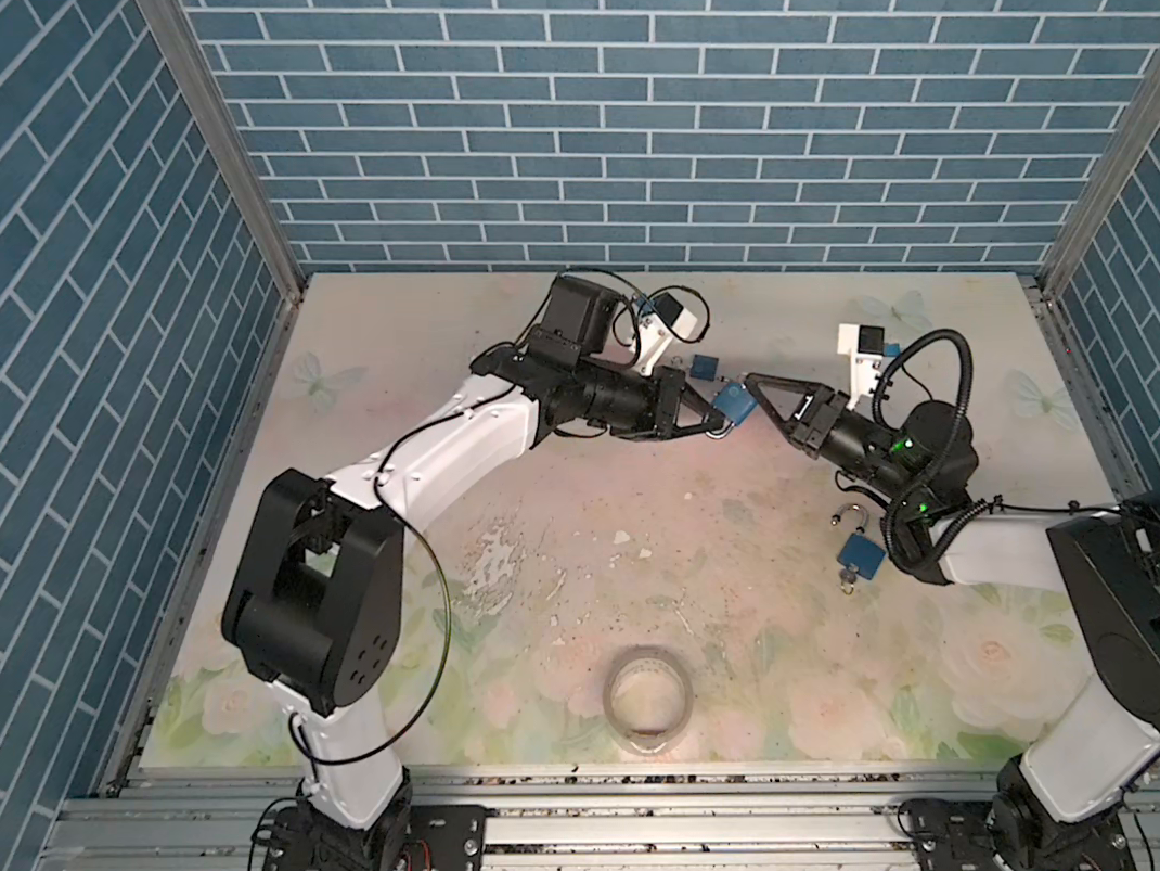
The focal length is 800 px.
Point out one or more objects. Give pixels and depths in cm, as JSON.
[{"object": "clear tape roll", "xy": [648, 691], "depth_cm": 84.8}]
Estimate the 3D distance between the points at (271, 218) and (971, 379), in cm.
98.1
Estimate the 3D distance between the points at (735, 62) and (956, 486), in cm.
57.5
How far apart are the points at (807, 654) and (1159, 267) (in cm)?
67.5
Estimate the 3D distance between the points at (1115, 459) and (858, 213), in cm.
48.8
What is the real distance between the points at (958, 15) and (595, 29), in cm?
43.3
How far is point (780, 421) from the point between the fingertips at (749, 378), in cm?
6.0
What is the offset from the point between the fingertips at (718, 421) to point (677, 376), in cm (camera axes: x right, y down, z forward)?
-4.6, -4.8, -6.6
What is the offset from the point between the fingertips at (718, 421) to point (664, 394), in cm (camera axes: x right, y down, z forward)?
-5.9, -3.3, -8.1
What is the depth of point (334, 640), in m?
0.47
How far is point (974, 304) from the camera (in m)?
1.23
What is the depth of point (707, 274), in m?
1.25
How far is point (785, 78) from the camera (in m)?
1.01
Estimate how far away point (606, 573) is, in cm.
93.6
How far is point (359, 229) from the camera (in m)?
1.20
